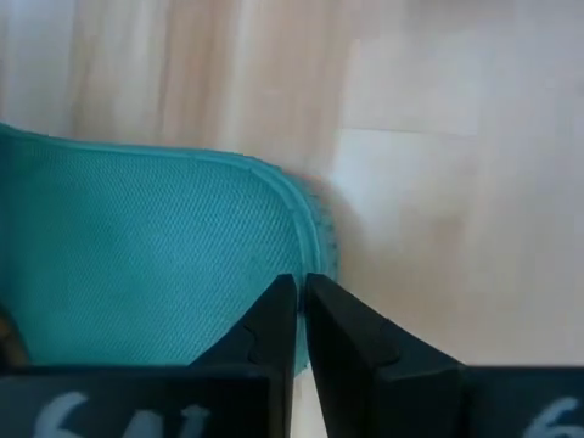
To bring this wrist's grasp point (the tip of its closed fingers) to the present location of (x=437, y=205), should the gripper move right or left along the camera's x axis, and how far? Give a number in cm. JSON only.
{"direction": "right", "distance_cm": 4.3}

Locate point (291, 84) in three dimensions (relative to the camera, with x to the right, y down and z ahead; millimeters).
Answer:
(-1, -49, 144)

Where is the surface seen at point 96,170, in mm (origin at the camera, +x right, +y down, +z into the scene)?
(-74, -18, 144)

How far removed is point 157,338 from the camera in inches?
5.64

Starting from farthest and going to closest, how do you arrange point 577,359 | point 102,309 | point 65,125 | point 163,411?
point 65,125 → point 102,309 → point 577,359 → point 163,411

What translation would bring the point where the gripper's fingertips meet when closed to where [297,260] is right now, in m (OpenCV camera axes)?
(-0.001, -0.007, 0.016)

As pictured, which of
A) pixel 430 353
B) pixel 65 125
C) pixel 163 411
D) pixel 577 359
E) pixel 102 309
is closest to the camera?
pixel 163 411

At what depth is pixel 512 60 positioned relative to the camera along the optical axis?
0.123 m

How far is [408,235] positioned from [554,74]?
62mm

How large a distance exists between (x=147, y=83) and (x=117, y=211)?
0.058m

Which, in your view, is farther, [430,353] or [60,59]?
[60,59]

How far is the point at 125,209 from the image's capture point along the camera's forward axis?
14.2cm

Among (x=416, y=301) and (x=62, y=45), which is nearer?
(x=416, y=301)

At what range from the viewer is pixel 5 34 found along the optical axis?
191mm

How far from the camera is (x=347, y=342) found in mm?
71

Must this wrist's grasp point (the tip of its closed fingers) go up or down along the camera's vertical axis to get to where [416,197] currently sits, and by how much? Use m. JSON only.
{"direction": "up", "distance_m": 0.027}

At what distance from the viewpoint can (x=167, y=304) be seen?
14.1cm

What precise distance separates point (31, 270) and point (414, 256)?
0.149 m

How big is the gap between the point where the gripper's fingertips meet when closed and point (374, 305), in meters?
0.036

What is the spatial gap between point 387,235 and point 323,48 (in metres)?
0.069

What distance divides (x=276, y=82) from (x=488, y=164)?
77mm

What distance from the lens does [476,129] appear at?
0.125 m

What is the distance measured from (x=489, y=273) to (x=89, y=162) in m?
0.144

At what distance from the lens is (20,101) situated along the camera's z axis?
0.187 meters

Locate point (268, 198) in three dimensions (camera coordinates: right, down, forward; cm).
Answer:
(-0.8, -0.6, 12.7)

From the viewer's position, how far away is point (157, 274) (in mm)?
141

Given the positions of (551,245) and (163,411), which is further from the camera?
(551,245)
